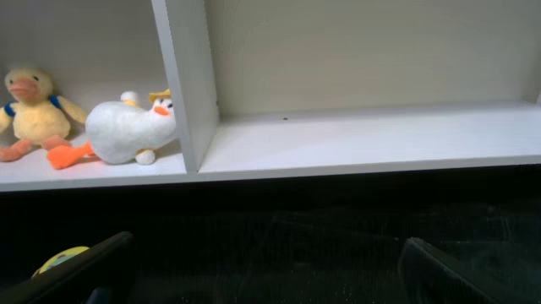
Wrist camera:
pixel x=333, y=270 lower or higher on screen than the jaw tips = lower
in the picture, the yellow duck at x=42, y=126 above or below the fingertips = above
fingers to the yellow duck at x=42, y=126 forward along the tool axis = 27.5 cm
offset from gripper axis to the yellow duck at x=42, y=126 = left by 32.0 cm and down by 7.2 cm
